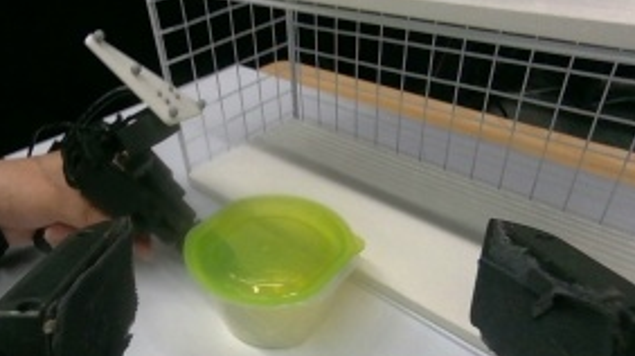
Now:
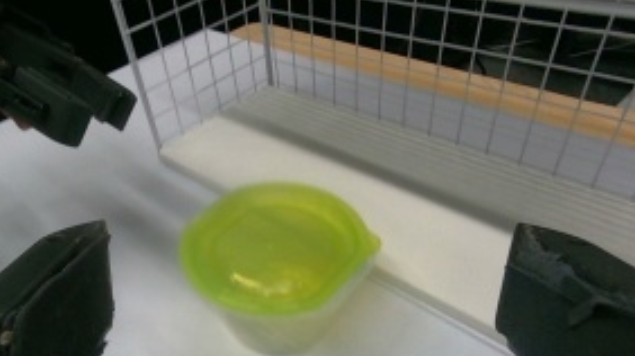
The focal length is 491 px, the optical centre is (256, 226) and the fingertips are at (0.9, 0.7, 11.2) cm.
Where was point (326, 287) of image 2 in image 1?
[312, 284]
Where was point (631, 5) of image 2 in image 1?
out of view
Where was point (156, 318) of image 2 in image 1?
[169, 318]
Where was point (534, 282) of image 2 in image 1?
[504, 275]
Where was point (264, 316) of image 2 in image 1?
[253, 305]
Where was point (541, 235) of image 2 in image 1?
[511, 230]
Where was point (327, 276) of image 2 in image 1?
[314, 275]
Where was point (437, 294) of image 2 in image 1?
[421, 301]
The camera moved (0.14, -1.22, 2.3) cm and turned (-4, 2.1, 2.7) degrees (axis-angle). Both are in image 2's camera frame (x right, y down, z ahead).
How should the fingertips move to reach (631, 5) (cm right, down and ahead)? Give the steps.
In image 1: out of view, so can't triangulate
Estimated depth ≈ 15.8 cm
Right of the camera ≈ 12.2 cm
Down from the camera ≈ -7.2 cm
Offset = (right, down, depth) - fingertips = (12.2, -7.2, 15.8) - (0.9, 0.7, 11.2) = (11.3, -7.9, 4.6) cm
Between the fingers? no
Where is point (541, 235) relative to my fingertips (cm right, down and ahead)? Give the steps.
In image 1: (511, 230)
Lens distortion: small
With the camera's turn undone = (511, 230) rotated by (4, -2.1, -2.7) degrees = (488, 185)
Parallax in x = 488 - 541 = -53 px
Pixels from centre = 488 - 256 = 232 px
Depth = (focal length × move right - pixels from centre × move ahead) / parallax = (491 × 0.14 - 232 × 2.3) / (-53) = (68.74 - 533.6) / (-53) = -464.86 / (-53) = 8.8 cm
Right of the camera = (x - centre x) × depth / focal length = (541 - 256) × 8.8 / 491 = 5.1 cm
Down from the camera = (y - centre y) × depth / focal length = (235 - 226) × 8.8 / 491 = 0.2 cm
Offset = (right, down, depth) - fingertips = (5.1, 0.2, 8.8) - (0.9, 0.7, 11.2) = (4.2, -0.5, -2.4) cm
Between the fingers? maybe
